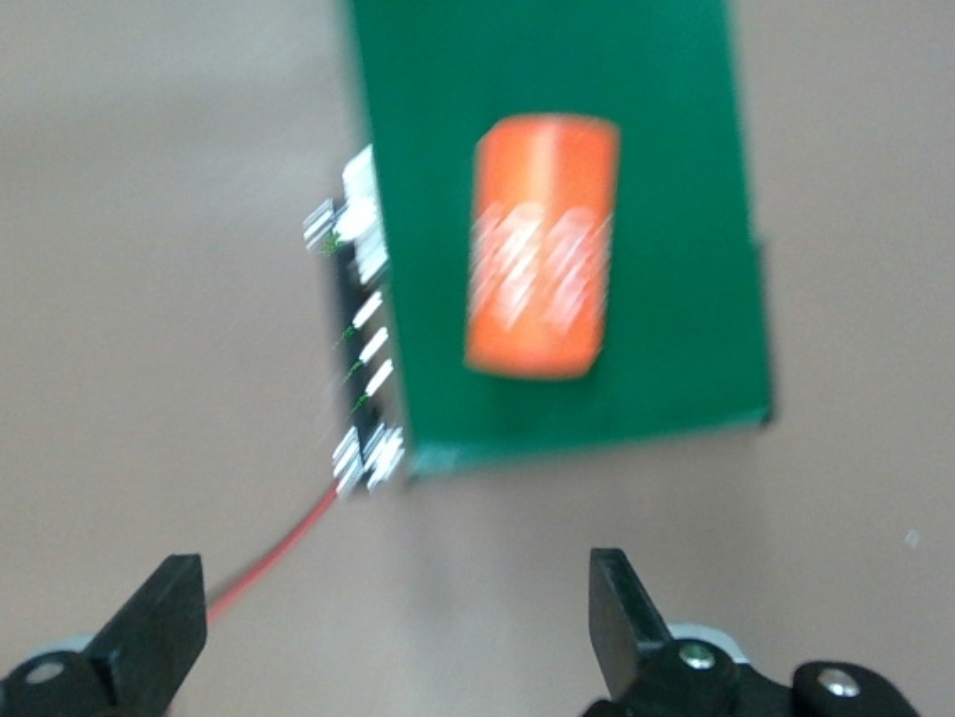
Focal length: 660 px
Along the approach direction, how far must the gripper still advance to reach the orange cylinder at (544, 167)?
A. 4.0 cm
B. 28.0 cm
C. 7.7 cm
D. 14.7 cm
C
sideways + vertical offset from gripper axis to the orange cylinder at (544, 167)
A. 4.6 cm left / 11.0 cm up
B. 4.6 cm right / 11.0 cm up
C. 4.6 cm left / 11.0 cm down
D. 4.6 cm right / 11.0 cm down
B
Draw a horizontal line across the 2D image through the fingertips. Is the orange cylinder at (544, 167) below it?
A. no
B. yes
A
